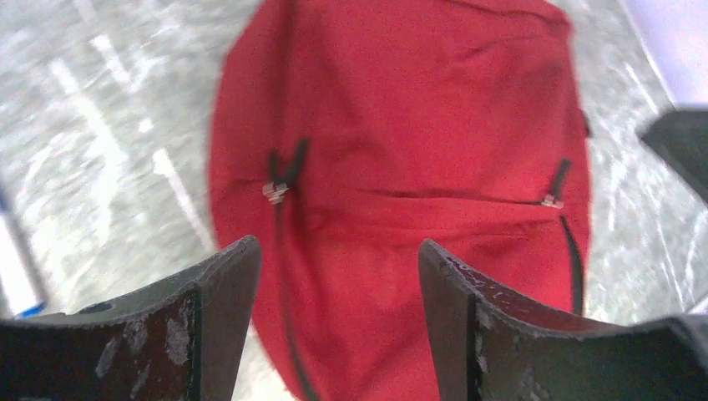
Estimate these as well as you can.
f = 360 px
[request] Tell me the sideways distance I'd have to cover to line up with the bag at (401, 159). Give it in cm.
[reply] From here, 4.4 cm to the right.
[request] If the hand keeps moving straight where it points, how far until the fingertips are level with the bag at (401, 159) (cm)?
[reply] 13.1 cm more.
